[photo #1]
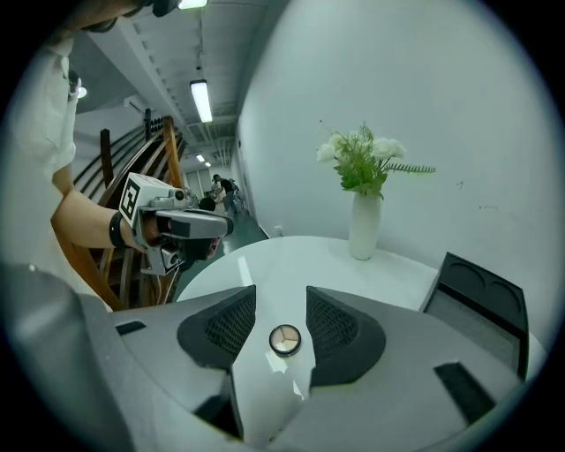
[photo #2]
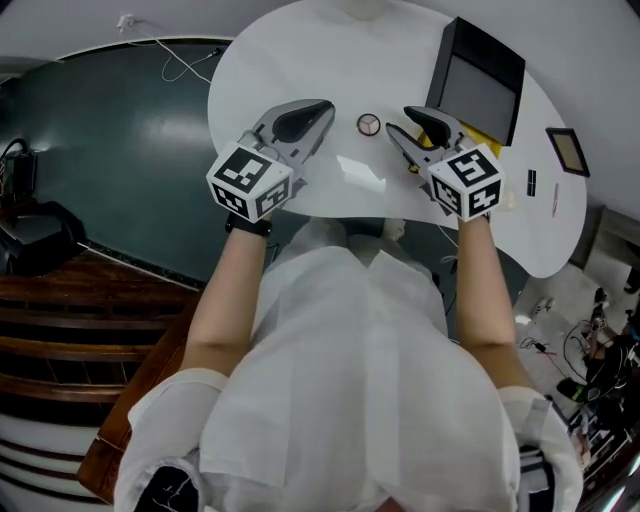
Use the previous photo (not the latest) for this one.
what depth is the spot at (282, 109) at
74 cm or so.
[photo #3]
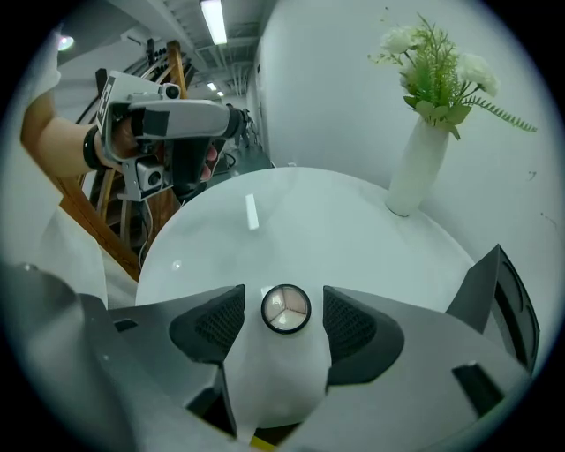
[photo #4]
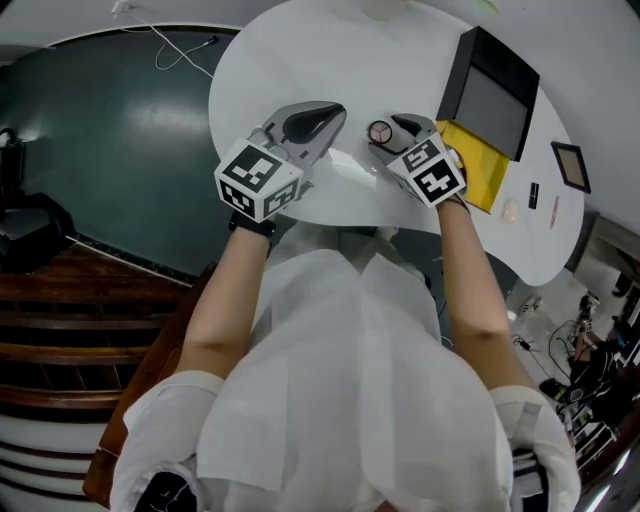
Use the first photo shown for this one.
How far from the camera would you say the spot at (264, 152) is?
Looks like 127 cm.
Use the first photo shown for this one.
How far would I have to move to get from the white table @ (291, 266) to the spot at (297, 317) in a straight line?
They're about 15 cm apart.
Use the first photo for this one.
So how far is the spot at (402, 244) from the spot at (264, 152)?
I'd say 135 cm.
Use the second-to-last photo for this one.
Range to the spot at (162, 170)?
Around 13 cm.
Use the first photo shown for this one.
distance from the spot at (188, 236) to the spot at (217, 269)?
It comes to 26 cm.
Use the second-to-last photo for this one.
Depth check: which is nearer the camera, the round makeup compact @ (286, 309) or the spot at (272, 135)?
Closer: the round makeup compact @ (286, 309)
